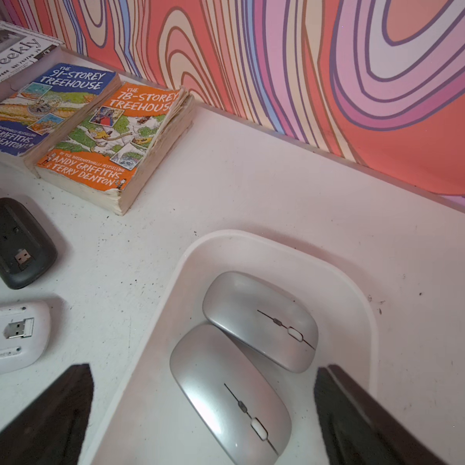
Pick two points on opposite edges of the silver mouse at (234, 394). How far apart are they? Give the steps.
Actual span ≈ 5.5 cm
Edges: (202, 419), (261, 375)
Span in the image = √((261 − 202)² + (419 − 375)²) = 74 px
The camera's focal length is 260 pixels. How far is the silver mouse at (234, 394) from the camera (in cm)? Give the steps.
Distance from the camera = focal length × actual span / span in the image = 260 × 5.5 / 74 = 19.3 cm
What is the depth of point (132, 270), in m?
0.286
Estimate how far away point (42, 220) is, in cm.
31.4
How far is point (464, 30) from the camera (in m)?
0.266
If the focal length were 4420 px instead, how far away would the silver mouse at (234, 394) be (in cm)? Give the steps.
Distance from the camera = focal length × actual span / span in the image = 4420 × 5.5 / 74 = 328.5 cm
